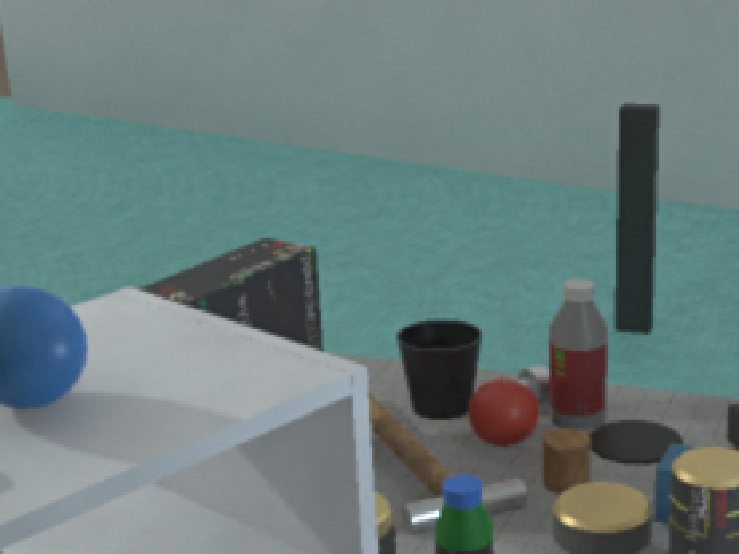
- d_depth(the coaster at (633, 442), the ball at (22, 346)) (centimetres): 59.5
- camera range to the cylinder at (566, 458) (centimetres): 128.1
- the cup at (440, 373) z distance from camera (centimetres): 143.5
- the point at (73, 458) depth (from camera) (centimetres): 75.7
